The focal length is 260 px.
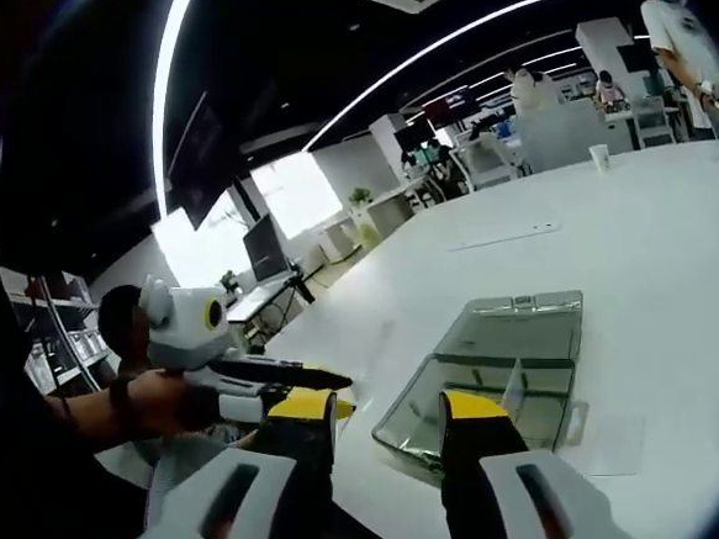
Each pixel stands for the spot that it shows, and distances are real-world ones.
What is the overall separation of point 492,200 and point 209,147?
1052mm

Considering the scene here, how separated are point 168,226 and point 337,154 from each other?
13.139 feet

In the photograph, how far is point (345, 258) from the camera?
15.949 ft

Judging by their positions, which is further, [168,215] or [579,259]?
[168,215]

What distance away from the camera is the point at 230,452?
0.178 ft

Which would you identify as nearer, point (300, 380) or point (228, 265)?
point (300, 380)

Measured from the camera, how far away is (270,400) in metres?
0.159

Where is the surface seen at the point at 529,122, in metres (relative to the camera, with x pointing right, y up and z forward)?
(0.767, 0.690, 0.866)

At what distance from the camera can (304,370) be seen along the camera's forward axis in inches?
8.72

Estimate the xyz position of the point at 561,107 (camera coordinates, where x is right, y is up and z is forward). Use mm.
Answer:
(881, 739, 721)

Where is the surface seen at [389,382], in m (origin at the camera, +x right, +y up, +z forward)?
(0.039, -0.157, 0.334)

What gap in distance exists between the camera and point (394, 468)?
20.4 cm

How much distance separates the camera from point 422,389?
256 millimetres

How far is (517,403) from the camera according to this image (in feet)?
0.621

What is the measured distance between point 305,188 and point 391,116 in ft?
8.942

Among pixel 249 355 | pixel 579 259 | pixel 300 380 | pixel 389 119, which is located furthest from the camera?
pixel 389 119

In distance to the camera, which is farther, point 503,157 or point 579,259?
point 503,157

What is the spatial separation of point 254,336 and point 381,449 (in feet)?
10.547

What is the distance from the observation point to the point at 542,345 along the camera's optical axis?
0.685 feet

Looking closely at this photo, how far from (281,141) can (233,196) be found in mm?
1460

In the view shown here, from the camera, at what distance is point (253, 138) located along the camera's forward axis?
12.554 feet

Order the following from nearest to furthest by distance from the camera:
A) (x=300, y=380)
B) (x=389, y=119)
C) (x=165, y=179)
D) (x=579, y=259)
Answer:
(x=300, y=380) → (x=579, y=259) → (x=165, y=179) → (x=389, y=119)

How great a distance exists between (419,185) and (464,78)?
3.070 meters
